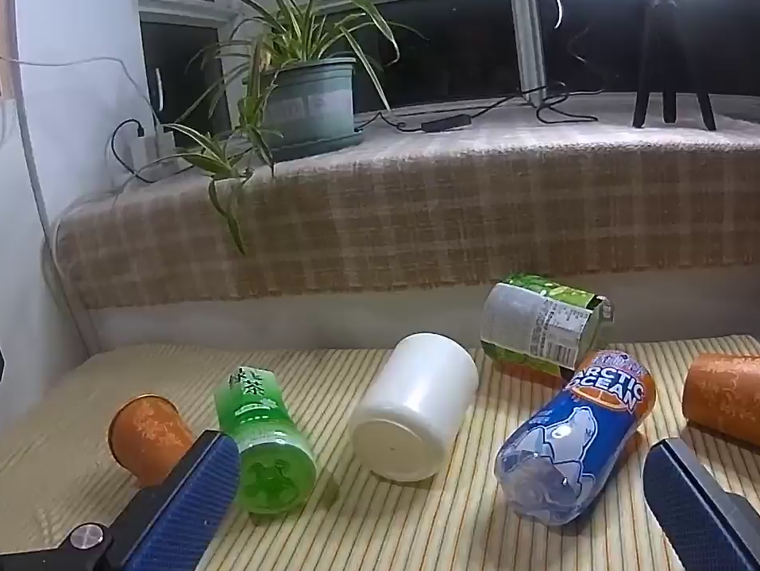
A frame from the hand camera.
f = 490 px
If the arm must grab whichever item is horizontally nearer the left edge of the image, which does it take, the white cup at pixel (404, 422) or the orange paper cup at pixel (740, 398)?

the white cup

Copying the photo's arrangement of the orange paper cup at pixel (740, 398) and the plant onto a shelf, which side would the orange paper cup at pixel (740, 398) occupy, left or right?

right

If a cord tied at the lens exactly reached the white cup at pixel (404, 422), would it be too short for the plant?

yes

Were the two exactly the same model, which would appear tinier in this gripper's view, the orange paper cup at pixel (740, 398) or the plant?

the plant

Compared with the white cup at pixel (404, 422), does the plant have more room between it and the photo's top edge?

no

